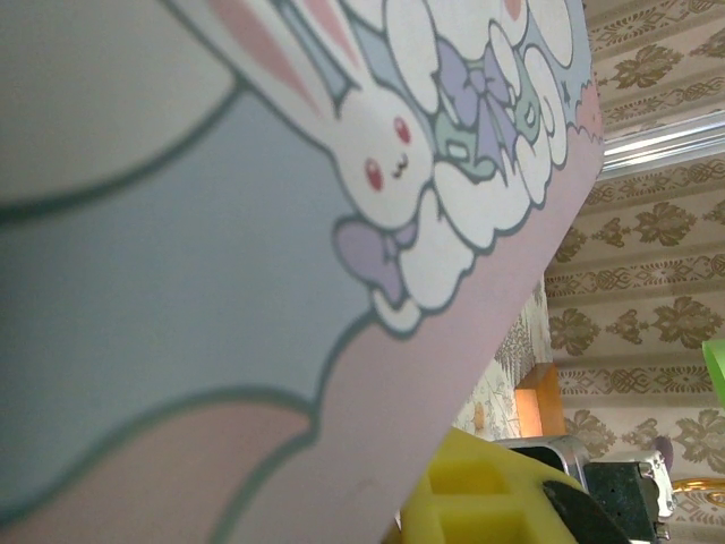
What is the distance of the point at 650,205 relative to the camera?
63.1cm

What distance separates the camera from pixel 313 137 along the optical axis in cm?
5.2

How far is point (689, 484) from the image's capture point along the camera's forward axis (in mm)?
381

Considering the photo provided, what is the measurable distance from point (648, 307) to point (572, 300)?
0.312ft

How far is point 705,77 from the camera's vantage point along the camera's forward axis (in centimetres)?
54.3

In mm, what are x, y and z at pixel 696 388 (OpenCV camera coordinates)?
(400, 140, 529)

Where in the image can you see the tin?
(170, 283)

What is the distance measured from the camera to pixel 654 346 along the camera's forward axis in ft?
1.862

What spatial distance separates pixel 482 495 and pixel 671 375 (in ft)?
2.023

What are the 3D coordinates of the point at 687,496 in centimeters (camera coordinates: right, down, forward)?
(36.5, 25.5, 49.7)

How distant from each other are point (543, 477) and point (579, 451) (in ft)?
0.353

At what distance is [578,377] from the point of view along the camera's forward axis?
601 millimetres

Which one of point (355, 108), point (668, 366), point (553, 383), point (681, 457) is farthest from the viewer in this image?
point (668, 366)

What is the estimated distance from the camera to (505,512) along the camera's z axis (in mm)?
58

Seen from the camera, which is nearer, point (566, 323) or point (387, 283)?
point (387, 283)

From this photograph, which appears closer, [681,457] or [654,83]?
[681,457]

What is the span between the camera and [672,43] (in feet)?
1.638

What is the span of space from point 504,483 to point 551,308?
0.643m

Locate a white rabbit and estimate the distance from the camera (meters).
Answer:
(381, 160), 0.058 meters
